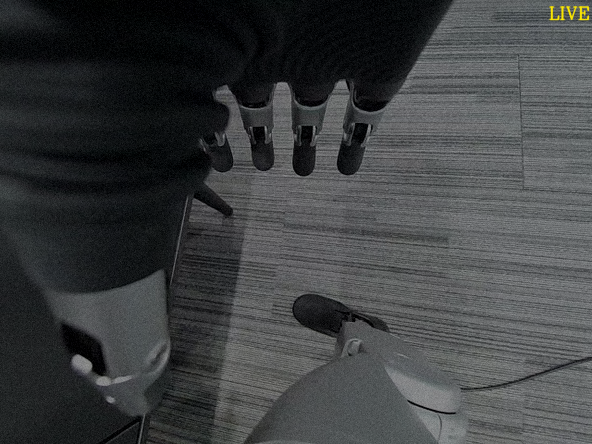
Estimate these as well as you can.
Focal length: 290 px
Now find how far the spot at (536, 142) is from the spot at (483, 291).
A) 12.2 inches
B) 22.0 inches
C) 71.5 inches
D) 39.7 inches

A

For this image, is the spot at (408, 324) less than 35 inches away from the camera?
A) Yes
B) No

A

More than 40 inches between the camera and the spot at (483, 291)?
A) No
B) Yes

A

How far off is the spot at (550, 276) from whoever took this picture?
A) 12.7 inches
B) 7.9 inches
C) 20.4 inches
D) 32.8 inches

C

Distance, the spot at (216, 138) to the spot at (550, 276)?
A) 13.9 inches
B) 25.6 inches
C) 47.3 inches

B

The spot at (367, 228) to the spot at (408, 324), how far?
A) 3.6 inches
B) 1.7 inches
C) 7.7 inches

C

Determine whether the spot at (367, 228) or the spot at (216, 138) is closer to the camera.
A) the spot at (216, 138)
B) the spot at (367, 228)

A

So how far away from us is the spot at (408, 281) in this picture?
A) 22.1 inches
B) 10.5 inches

A

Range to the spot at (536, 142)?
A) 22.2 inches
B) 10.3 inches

A

